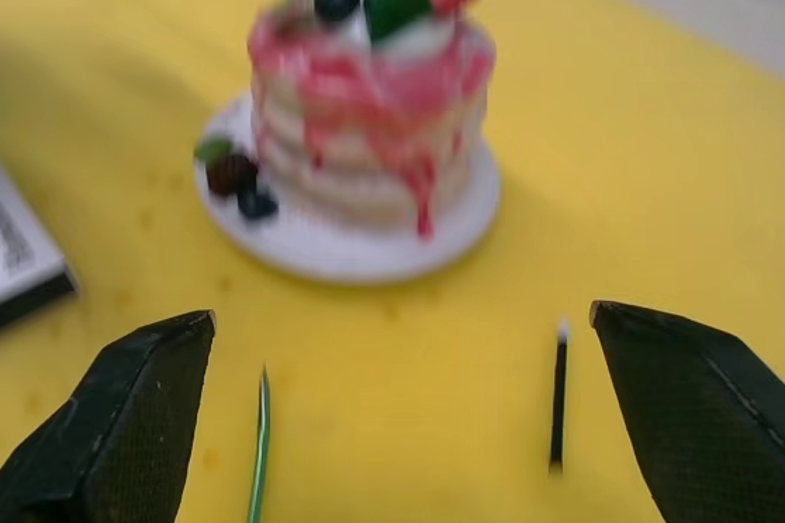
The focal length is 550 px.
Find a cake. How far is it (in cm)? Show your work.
Pixel: (374, 68)
Opposite edges: (251, 58), (485, 100)
Size in the image = sqrt((485 - 251)**2 + (100 - 58)**2) = 238 px
Real size ~ 7.8 cm
Depth = focal length * real size / size in the image = 550 * 7.8 / 238 = 18.0 cm
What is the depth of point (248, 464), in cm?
15.7
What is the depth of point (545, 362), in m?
0.19
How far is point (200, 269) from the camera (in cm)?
19.9
